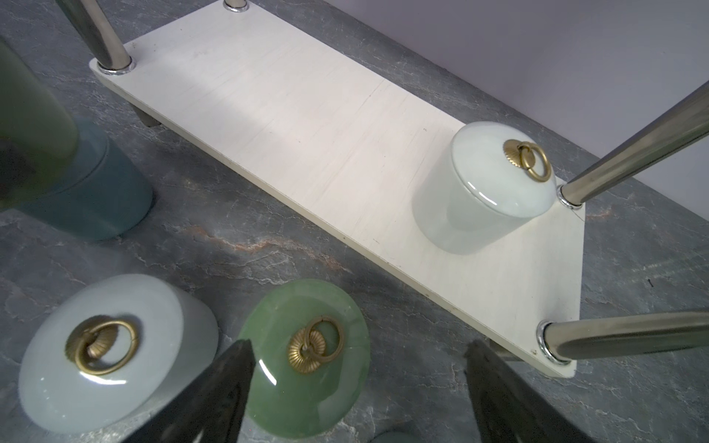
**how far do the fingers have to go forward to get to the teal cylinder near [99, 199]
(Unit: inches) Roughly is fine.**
5 in

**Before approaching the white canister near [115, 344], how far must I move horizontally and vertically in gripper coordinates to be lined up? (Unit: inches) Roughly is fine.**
5 in to the left, 1 in down

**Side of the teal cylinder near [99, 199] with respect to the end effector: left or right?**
left

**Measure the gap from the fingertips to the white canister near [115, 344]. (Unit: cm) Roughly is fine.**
14 cm

